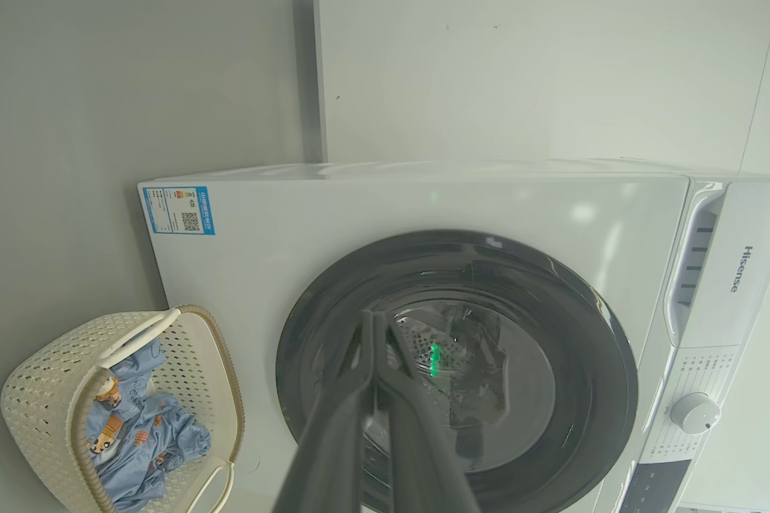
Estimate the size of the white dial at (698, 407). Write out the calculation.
Actual size ≈ 4.8 cm
Opposite edges: (680, 427), (709, 397)
Size in the image = sqrt((709 - 680)^2 + (427 - 397)^2) = 42 px
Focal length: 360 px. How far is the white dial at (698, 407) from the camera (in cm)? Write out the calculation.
Depth = focal length * actual size / size in the image = 360 * 4.8 / 42 = 41.1 cm
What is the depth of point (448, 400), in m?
0.491
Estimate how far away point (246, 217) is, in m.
0.433
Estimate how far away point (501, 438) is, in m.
0.463
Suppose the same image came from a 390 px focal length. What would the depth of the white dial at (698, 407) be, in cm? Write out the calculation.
Depth = focal length * actual size / size in the image = 390 * 4.8 / 42 = 44.6 cm
